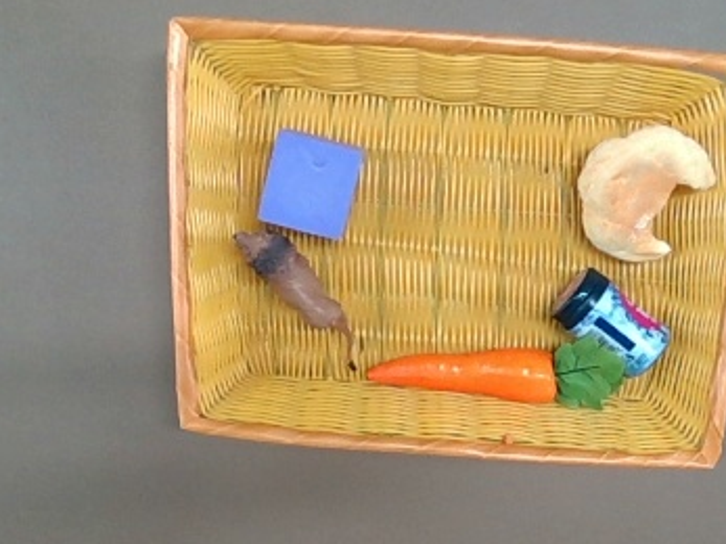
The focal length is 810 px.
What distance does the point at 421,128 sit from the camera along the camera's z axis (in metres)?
0.615

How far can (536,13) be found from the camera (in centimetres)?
60.9

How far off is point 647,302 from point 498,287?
11.4cm

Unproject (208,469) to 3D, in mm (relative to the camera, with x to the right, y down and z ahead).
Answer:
(-124, 159, 647)

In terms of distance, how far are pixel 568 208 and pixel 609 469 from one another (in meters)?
0.209

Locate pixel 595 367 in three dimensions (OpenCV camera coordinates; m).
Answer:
(0.170, 0.069, 0.577)

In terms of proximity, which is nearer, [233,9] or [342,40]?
[342,40]

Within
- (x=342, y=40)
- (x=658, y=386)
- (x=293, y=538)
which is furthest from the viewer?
(x=293, y=538)

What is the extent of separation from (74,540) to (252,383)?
0.207m

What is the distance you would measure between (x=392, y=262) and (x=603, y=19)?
237 mm

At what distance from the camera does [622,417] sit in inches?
23.39

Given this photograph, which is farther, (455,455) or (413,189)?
(413,189)

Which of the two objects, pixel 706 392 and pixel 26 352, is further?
pixel 26 352

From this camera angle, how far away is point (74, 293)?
0.650 meters

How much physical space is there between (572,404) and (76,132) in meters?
0.428

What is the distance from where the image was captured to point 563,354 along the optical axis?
58.9 cm

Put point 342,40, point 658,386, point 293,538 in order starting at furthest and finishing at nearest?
point 293,538 > point 658,386 > point 342,40

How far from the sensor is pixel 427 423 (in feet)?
1.926

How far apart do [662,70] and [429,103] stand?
0.165 meters

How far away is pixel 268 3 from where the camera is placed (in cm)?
62.6

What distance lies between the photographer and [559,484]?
624mm

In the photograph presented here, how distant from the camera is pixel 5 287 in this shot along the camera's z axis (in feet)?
2.147

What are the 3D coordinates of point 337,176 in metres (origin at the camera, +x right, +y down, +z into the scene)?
(-0.016, -0.063, 0.564)
